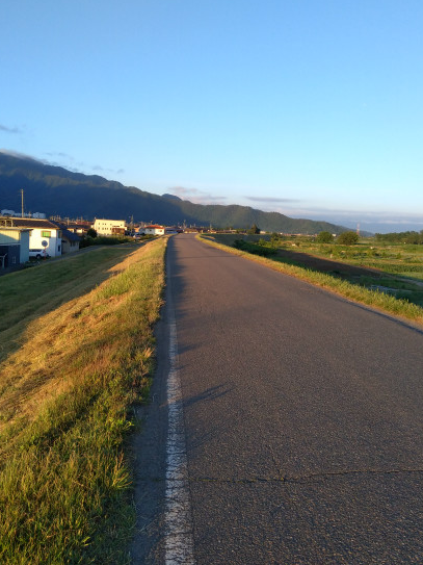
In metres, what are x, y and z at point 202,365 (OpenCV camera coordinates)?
(-0.13, 1.19, 6.11)

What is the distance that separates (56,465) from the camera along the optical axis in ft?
10.5

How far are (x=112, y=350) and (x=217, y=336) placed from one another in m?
2.14

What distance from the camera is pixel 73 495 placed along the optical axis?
287 cm

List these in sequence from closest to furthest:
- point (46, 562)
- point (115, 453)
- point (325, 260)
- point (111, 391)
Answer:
point (46, 562), point (115, 453), point (111, 391), point (325, 260)

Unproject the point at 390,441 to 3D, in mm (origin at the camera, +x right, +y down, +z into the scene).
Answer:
(1618, 1439, 3902)

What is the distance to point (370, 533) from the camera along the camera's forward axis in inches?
107

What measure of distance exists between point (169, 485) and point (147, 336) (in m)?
4.27

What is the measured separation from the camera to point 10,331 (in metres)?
13.1

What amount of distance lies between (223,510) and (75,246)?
69.3m

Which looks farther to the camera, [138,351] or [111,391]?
[138,351]

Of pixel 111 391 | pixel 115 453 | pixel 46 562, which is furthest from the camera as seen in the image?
pixel 111 391

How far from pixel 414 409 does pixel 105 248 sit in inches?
2273

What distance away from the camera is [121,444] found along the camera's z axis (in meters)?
3.69

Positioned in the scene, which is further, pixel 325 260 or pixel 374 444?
pixel 325 260

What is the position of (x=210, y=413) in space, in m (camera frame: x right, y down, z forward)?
(-0.01, 1.36, 4.47)

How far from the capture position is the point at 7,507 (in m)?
2.74

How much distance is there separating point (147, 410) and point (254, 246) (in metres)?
65.7

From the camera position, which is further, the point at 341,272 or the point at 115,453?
the point at 341,272

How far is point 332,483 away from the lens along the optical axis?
3229mm

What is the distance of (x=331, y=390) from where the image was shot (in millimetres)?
5093

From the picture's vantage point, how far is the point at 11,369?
26.9 feet

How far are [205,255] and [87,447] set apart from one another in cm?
2934
